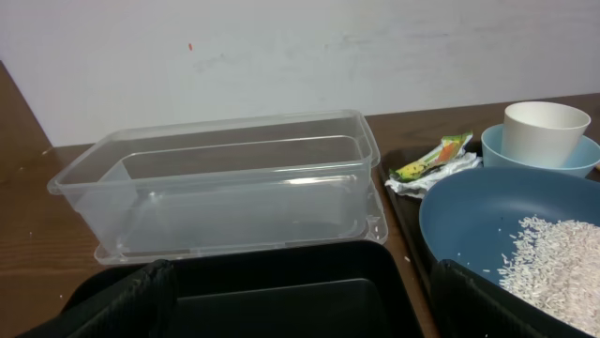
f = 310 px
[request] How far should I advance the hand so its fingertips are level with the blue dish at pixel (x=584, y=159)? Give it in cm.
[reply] 23.6 cm ahead.
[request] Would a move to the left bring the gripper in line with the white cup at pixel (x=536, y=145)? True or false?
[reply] False.
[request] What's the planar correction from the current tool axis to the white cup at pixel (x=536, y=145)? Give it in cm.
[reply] The gripper should go 25.2 cm right and 4.7 cm down.
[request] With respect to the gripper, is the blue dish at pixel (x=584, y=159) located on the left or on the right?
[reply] Should be right.
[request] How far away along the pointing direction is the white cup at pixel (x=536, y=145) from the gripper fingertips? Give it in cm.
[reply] Around 23.2 cm forward.
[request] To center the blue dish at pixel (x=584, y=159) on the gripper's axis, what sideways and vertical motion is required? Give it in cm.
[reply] In the end effector's frame, pointing the fingers straight at the blue dish at pixel (x=584, y=159) calls for a shift of 31.4 cm right and 6.5 cm down.
